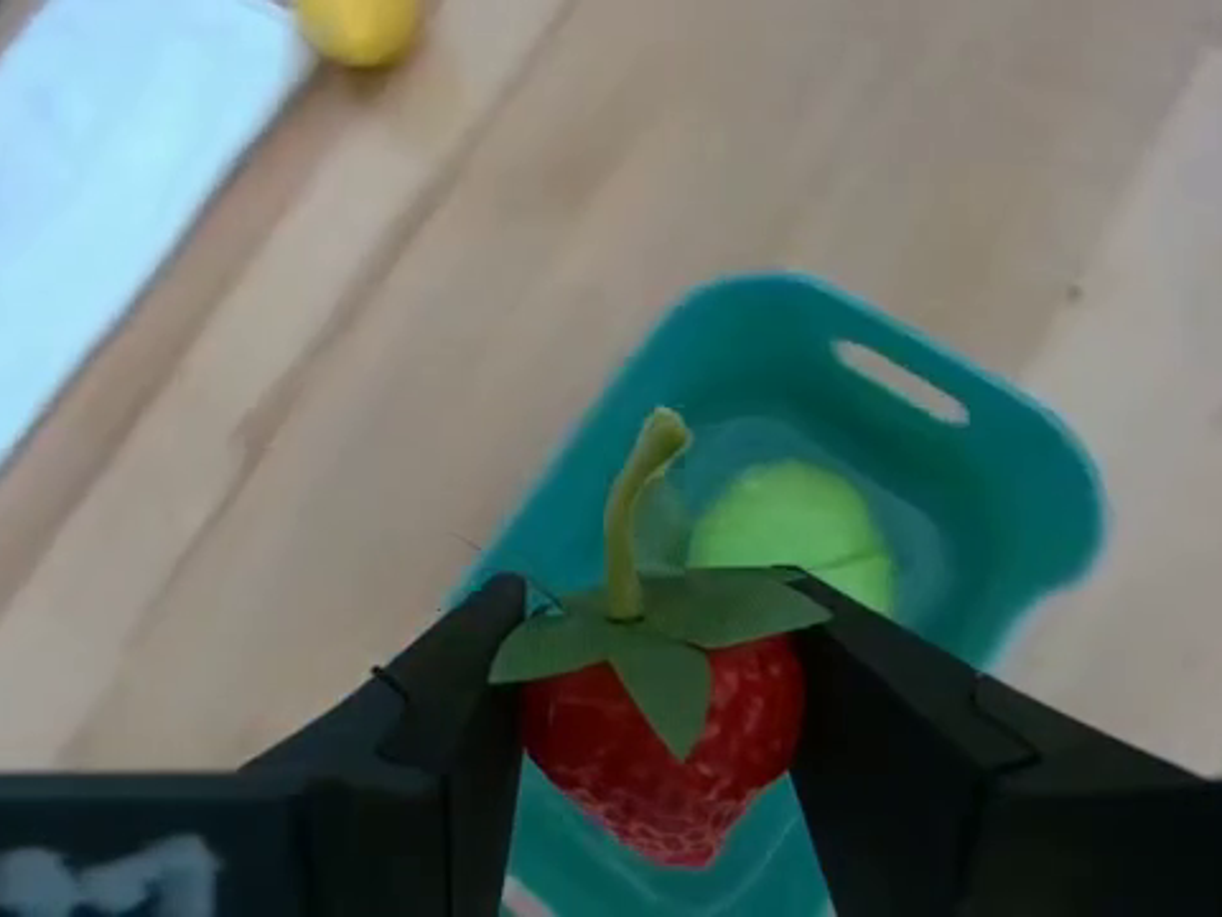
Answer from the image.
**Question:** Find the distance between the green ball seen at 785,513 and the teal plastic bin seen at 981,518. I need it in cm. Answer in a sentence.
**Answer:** My estimate is 5.0 cm.

